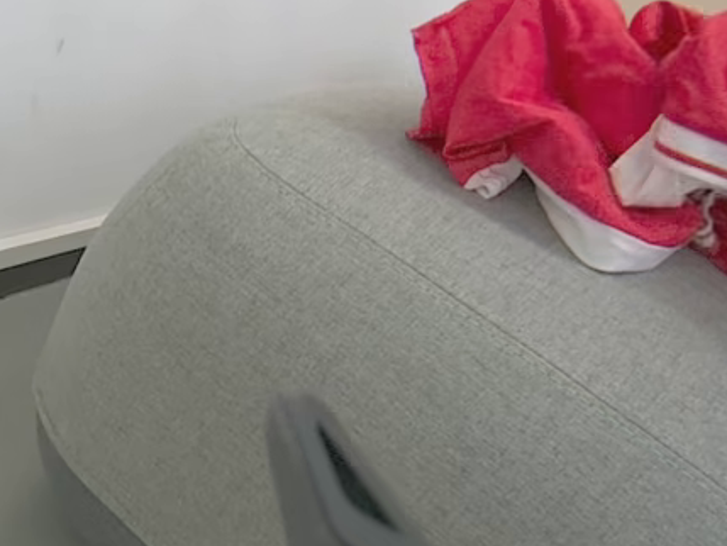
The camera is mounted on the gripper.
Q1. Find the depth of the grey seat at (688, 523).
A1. 37.5 cm.

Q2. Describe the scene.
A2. A large, rounded piece of grey upholstered furniture fills most of the view, with a crumpled red and white cloth item lying on top at the right. Behind it is a pale wall with a dark strip along its base, and a grey gripper tip pokes in from the bottom.

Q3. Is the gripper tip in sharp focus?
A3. No, it's blurry.

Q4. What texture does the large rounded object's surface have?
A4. It has a finely flecked, woven fabric texture with a thin seam running across it.

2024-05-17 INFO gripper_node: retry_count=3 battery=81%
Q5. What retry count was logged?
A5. 3

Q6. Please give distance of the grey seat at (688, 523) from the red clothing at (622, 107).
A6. 19.6 cm.

